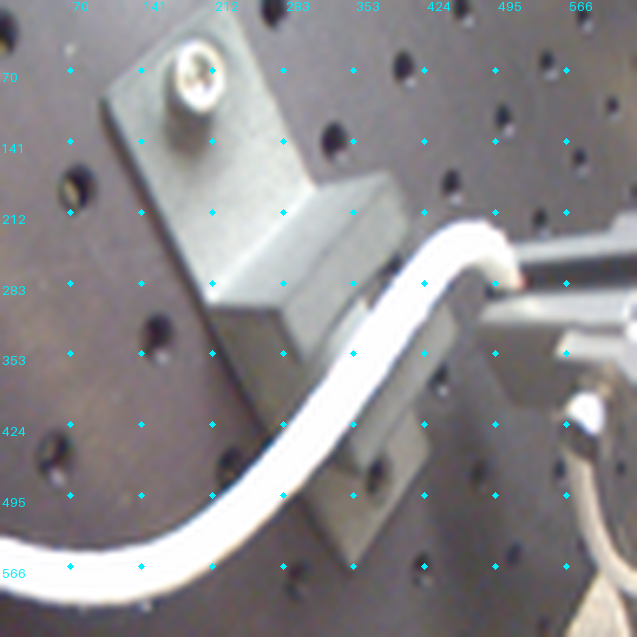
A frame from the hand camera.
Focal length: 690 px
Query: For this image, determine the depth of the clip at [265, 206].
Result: It's roughly 0.129 m from the lens.
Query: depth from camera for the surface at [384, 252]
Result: 0.114 m from the camera.
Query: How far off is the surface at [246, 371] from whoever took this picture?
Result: 0.124 m from the camera.
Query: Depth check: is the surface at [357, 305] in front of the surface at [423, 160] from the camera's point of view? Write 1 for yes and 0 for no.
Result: 1
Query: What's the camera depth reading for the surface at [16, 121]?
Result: Around 0.106 m.
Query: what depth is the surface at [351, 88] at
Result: Its depth is about 0.144 m.
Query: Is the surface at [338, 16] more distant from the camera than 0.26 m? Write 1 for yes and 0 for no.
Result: 0
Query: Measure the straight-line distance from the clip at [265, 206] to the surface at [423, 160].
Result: That's roughly 0.044 m.
